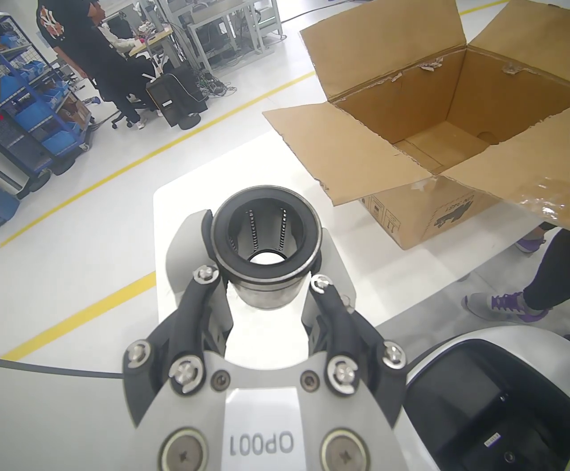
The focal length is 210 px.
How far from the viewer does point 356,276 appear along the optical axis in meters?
0.35

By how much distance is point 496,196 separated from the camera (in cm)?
17.3

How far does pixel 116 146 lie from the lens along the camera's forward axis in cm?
257.4

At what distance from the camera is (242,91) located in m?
2.46

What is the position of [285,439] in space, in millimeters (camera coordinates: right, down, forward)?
(4, 50, 49)

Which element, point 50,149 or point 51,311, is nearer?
point 51,311

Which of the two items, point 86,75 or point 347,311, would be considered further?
point 86,75

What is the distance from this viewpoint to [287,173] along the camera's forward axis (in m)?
0.53

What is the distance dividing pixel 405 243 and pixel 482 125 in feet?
1.07

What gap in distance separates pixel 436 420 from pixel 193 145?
234.3cm

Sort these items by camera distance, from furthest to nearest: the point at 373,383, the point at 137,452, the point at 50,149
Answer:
the point at 50,149
the point at 373,383
the point at 137,452

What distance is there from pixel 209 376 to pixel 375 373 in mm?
53

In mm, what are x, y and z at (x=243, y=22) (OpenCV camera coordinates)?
(-419, -3240, 3118)

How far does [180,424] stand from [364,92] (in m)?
0.47

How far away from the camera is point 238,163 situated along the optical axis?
61.1 centimetres

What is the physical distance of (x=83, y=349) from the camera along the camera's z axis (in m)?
1.10

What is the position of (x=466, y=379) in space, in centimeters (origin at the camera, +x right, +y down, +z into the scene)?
(50.0, 37.6, 50.0)

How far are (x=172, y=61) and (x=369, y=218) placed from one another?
3.07 m

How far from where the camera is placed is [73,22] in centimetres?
172.4

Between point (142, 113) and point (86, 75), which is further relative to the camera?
point (142, 113)

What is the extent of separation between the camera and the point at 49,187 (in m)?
2.49

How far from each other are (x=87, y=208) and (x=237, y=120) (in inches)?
65.09

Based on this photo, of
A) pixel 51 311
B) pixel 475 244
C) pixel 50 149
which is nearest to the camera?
pixel 475 244
